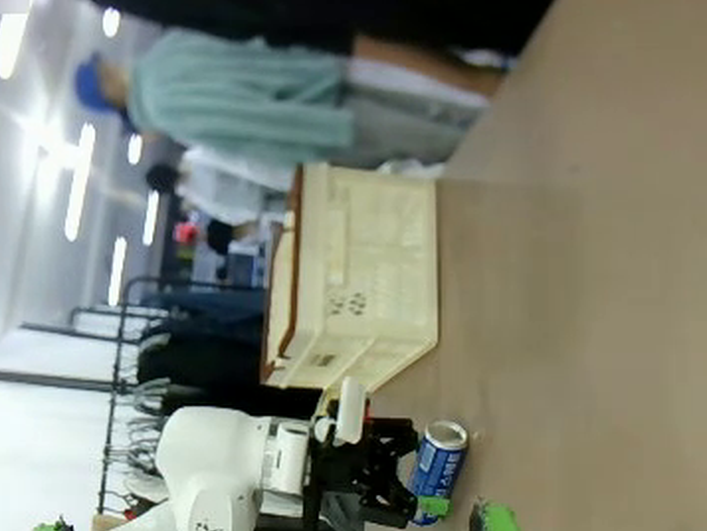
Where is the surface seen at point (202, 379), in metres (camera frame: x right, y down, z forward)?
(-0.408, 0.311, 1.954)

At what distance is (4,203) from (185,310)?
4.761ft

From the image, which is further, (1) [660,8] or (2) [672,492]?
(1) [660,8]

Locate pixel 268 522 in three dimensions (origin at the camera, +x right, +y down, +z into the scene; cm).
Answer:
(-20.4, 64.5, 175.8)

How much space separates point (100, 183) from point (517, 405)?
362.6 cm

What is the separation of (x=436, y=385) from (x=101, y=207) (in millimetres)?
3364

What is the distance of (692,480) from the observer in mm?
423

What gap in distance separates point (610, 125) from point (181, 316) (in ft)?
5.485

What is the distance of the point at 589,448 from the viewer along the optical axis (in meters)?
0.561

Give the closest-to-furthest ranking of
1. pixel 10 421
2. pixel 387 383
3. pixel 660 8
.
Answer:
pixel 660 8 → pixel 387 383 → pixel 10 421

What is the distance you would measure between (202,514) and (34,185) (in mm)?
2950

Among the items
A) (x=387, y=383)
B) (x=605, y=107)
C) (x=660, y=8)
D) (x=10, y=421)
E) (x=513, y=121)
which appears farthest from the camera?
(x=10, y=421)

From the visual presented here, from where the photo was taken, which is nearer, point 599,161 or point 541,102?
point 599,161

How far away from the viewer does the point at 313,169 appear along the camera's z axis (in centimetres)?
101.8

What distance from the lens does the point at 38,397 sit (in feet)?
7.247

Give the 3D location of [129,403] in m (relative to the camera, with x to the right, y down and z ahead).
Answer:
(-0.674, 0.417, 2.119)

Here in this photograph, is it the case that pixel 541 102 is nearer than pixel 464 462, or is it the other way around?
pixel 541 102

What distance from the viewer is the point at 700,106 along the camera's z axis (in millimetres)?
455

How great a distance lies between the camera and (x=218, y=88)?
6.390 ft

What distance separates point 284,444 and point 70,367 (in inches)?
69.09

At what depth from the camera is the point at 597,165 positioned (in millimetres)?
602

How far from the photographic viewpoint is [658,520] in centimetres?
45.0

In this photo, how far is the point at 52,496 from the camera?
2.111 m
